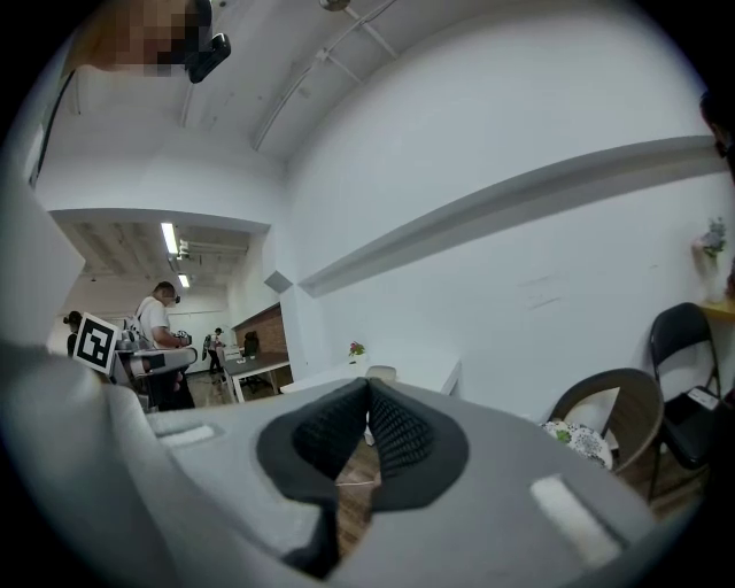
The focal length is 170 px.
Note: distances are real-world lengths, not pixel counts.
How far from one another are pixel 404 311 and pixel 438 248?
1.394ft

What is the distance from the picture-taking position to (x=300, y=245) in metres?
1.560

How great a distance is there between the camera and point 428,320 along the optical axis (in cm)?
95.4

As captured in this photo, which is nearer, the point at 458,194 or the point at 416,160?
the point at 458,194

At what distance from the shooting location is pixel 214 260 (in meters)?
3.839

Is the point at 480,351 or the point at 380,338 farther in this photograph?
the point at 380,338

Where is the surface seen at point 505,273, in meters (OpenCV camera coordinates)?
(0.650, -0.089, 0.693)

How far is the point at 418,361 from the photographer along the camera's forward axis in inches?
38.18

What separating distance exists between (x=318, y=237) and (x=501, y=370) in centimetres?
151.6

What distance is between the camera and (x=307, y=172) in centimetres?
151.9

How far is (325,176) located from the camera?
51.47 inches

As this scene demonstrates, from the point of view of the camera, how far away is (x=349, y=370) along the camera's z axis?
42.45 inches

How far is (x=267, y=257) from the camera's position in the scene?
5.538 ft

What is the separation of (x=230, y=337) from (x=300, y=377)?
6385 mm

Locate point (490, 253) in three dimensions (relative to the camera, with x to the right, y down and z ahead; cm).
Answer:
(59.8, -19.4, 73.5)

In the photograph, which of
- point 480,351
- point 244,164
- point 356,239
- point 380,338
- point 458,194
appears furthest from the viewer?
point 244,164

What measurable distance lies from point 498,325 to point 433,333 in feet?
1.147
